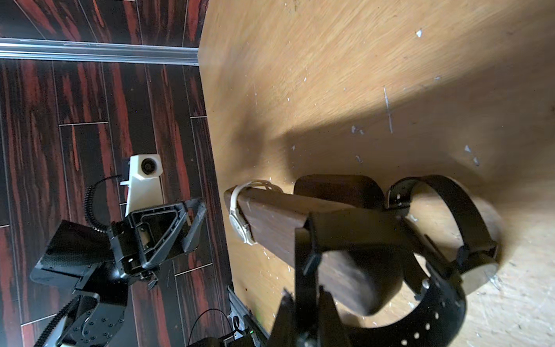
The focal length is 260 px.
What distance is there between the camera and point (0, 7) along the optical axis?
59.8 centimetres

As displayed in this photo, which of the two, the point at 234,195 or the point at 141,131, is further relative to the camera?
the point at 141,131

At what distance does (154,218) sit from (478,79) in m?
0.342

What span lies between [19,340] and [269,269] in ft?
2.238

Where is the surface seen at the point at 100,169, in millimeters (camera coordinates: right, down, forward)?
(-499, -14, 791)

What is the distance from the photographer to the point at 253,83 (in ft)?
1.381

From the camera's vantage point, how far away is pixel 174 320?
83.6cm

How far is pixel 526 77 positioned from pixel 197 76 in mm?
927

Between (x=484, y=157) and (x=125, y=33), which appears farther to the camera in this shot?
(x=125, y=33)

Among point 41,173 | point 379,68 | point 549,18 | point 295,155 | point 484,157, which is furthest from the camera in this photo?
point 41,173

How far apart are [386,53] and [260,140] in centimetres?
27.6

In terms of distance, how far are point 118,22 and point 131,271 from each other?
640 mm

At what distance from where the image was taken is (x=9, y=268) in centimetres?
71.4

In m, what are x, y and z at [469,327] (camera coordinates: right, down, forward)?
(0.116, 0.086, 0.154)

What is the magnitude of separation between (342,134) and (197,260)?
29.84 inches

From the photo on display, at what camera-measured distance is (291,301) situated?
90 millimetres

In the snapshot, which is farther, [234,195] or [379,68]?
[234,195]

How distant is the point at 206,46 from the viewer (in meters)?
0.691

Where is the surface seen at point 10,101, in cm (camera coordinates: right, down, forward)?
(-68.9, -17.7, 73.3)

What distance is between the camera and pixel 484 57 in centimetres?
12.1

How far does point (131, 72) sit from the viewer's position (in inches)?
32.92

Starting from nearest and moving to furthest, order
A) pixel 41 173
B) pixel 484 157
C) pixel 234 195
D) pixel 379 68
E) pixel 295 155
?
pixel 484 157 < pixel 379 68 < pixel 234 195 < pixel 295 155 < pixel 41 173

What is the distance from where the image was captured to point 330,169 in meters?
0.261
